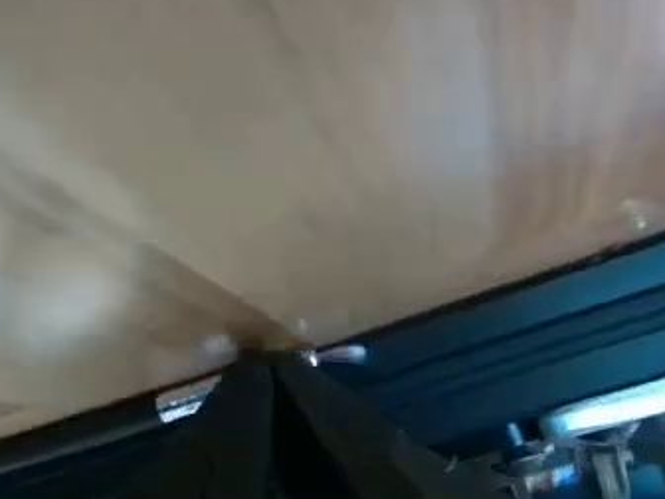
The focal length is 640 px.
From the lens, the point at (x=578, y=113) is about 0.067 m away.
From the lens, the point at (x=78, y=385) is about 0.099 m away.
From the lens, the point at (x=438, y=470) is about 0.069 m away.
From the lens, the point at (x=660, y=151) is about 0.081 m away.
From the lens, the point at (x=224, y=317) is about 0.091 m away.
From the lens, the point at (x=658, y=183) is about 0.090 m away.
